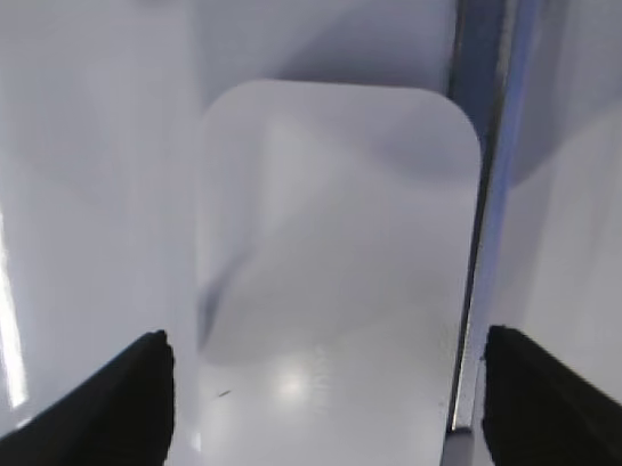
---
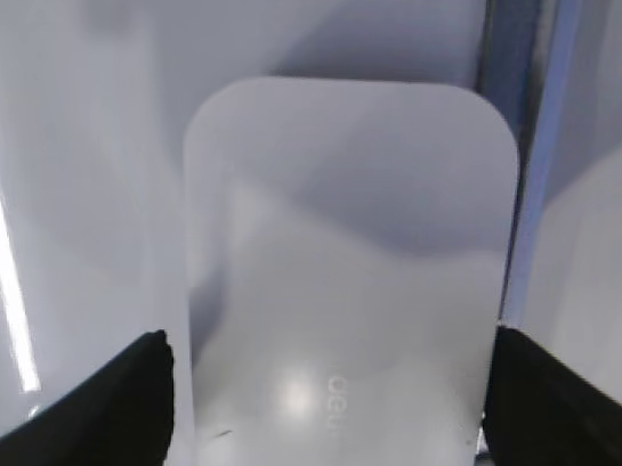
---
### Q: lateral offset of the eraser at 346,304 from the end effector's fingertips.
Just about 0.4 centimeters right.

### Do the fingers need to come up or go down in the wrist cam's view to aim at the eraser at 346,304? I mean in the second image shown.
Up, toward the eraser at 346,304.

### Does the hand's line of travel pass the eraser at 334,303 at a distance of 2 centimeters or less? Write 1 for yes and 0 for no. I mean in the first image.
1

